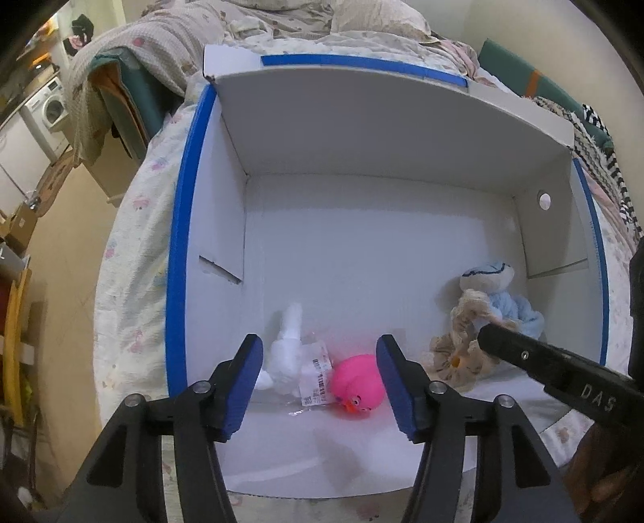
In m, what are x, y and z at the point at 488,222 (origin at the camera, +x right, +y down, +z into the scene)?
(0.193, -0.059, 0.231)

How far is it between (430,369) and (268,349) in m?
0.140

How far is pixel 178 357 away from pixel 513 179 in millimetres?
336

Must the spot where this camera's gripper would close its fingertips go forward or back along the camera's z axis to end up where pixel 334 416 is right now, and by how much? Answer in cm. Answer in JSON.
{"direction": "forward", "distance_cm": 3.8}

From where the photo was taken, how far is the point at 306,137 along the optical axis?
175 mm

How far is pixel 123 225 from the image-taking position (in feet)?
0.756

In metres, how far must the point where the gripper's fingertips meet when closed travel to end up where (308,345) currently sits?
0.063

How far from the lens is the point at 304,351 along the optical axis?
188 millimetres

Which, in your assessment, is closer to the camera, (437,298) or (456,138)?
(456,138)

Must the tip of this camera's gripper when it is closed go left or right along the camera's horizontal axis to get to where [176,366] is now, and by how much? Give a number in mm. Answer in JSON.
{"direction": "left", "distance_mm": 61}

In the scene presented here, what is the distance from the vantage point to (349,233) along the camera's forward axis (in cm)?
22.0

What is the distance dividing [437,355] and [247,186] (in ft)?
0.767

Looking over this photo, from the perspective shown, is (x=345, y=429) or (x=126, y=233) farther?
(x=126, y=233)

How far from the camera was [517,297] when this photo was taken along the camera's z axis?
198 millimetres

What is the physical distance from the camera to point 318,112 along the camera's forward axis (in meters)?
0.148

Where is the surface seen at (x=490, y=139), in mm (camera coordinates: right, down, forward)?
(147, -116, 153)

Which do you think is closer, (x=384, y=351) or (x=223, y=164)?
(x=384, y=351)

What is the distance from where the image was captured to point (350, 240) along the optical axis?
0.719ft

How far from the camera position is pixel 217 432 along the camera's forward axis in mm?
60

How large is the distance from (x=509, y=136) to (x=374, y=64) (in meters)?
0.246

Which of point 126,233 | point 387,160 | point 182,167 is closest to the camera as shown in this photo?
point 182,167

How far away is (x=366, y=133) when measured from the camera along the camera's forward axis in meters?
0.170

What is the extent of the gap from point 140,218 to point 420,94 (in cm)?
30.6

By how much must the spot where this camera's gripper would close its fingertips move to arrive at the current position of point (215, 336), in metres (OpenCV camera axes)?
(-0.062, 0.003, 0.008)

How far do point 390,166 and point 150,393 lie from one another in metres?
0.315

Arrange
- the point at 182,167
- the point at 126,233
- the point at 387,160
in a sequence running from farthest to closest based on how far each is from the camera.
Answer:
the point at 126,233, the point at 387,160, the point at 182,167

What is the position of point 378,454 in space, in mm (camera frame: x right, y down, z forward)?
(34, 102, 110)
